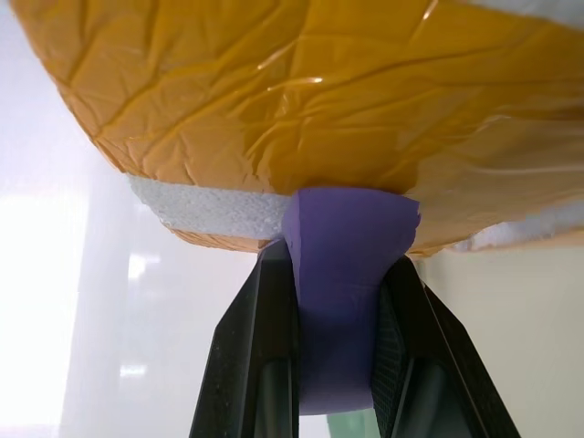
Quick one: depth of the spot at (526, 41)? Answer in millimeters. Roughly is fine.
45
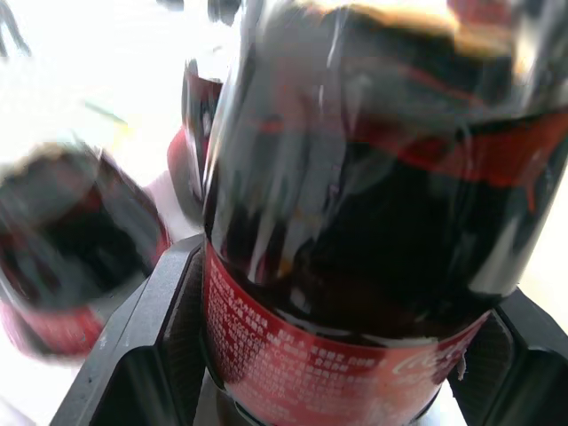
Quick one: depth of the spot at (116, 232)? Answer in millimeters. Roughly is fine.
107
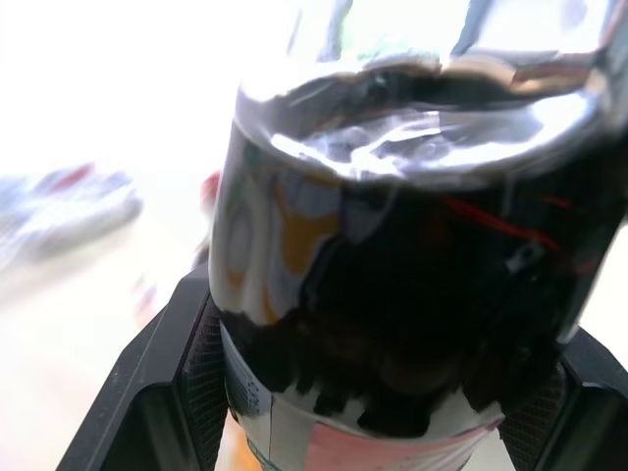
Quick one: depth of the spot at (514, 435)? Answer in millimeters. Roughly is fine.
69
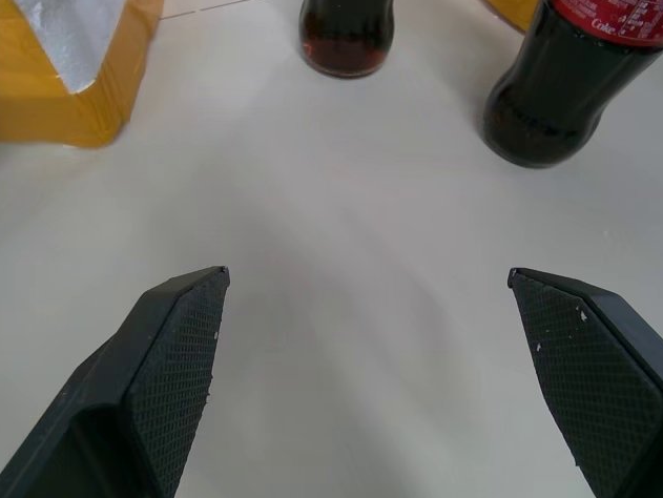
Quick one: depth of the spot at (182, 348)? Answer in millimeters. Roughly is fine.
73
